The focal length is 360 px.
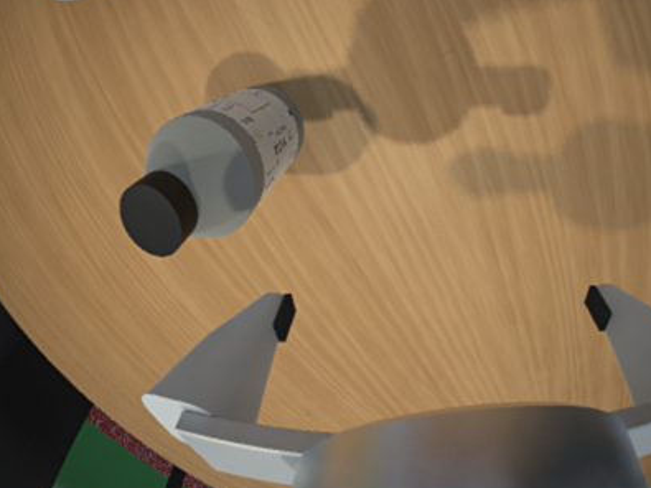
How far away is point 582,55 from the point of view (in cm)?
15.3

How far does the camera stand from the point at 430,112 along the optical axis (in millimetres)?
198

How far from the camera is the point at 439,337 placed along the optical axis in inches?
11.67

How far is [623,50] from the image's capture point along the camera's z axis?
142mm

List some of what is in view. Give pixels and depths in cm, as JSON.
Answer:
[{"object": "bottle", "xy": [211, 168], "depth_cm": 13.4}]

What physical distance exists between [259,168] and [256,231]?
120mm

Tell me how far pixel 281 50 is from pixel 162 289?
247 mm

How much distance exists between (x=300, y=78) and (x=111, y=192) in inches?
7.88

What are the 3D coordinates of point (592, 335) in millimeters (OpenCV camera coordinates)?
(256, 97, 270)

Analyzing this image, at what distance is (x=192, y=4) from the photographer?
186mm

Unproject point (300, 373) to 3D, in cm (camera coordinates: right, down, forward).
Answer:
(-3.0, 13.4, 35.7)

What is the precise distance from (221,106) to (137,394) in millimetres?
515

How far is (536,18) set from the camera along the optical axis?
15.1 centimetres

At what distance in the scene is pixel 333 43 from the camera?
18.7 cm

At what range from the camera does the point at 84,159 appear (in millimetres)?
266
